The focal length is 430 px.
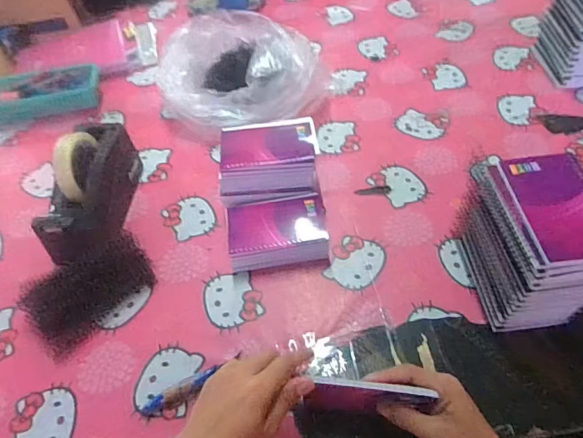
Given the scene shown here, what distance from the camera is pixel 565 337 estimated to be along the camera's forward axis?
0.495 m

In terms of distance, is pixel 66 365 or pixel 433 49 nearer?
pixel 66 365

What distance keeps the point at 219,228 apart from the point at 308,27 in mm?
566

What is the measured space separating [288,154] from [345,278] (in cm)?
18.6

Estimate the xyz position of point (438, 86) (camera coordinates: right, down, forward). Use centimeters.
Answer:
(27.3, -24.6, 80.6)

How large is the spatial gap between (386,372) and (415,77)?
1.992ft

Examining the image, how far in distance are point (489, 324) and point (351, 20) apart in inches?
29.03

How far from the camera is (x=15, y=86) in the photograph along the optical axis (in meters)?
0.820

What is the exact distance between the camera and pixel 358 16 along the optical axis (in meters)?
0.975

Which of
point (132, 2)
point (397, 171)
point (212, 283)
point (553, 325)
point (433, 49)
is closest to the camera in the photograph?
point (553, 325)

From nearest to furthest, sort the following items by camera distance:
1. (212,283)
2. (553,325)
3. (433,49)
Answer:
(553,325) → (212,283) → (433,49)

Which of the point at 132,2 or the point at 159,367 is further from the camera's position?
the point at 132,2

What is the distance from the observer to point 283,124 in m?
0.639

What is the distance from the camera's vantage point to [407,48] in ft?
2.923

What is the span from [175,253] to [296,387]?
0.298m

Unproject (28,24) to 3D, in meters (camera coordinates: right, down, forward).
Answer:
(-0.571, -0.421, 0.962)

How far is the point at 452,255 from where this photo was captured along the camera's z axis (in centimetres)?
58.1

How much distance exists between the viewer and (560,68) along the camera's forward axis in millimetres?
769

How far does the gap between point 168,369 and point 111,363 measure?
0.075m

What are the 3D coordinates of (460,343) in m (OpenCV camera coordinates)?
(0.204, 0.151, 0.514)

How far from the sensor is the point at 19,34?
96.4cm

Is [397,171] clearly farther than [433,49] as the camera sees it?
No

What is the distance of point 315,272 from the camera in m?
0.585
